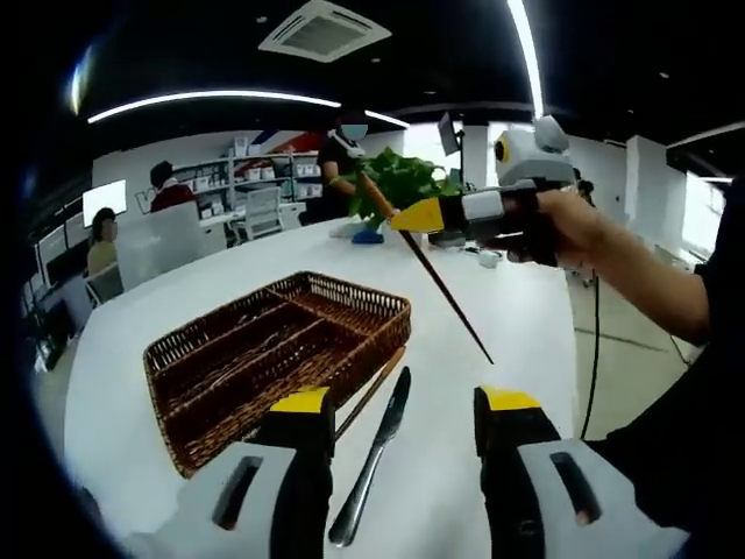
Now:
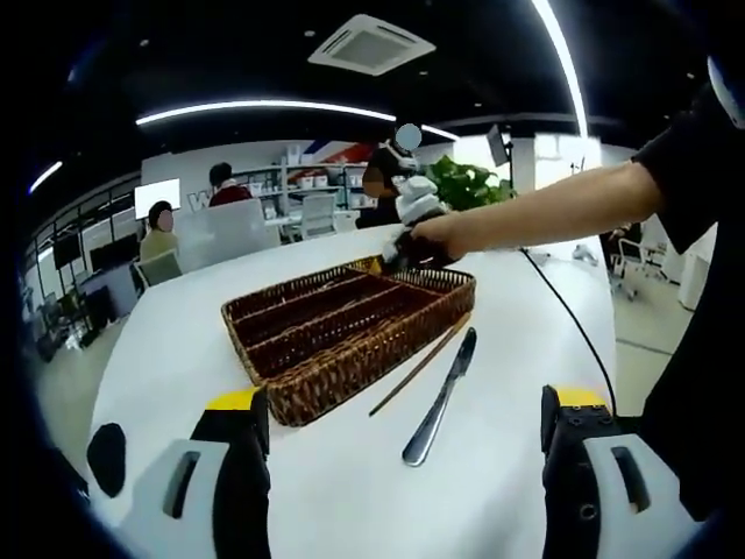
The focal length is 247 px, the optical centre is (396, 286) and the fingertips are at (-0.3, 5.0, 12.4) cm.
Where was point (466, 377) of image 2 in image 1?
[396, 438]
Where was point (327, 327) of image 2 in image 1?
[242, 381]
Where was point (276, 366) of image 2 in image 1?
[197, 434]
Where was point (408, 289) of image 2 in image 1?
[330, 324]
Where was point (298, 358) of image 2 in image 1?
[218, 417]
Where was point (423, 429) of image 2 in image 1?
[349, 505]
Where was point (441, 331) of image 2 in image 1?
[371, 374]
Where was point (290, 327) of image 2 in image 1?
[206, 382]
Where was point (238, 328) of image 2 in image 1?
[157, 384]
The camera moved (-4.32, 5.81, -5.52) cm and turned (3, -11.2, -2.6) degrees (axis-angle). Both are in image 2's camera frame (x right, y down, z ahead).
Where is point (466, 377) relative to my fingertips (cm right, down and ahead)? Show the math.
In image 1: (396, 438)
Lens distortion: too large to triangulate
Depth by eye ≈ 24.6 cm
Right of the camera ≈ 7.6 cm
Down from the camera ≈ 9.7 cm
From the fingertips = (right, down, depth) - fingertips = (7.6, 9.7, 24.6) - (-0.3, 5.0, 12.4) = (7.9, 4.7, 12.2) cm
Between the fingers? no
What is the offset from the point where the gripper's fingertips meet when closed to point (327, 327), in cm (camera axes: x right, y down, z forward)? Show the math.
In image 1: (242, 381)
Lens distortion: too large to triangulate
Depth by eye ≈ 29.1 cm
Right of the camera ≈ -8.4 cm
Down from the camera ≈ 5.0 cm
From the fingertips = (right, down, depth) - fingertips = (-8.4, 5.0, 29.1) - (-0.3, 5.0, 12.4) = (-8.1, 0.0, 16.7) cm
Between the fingers? no
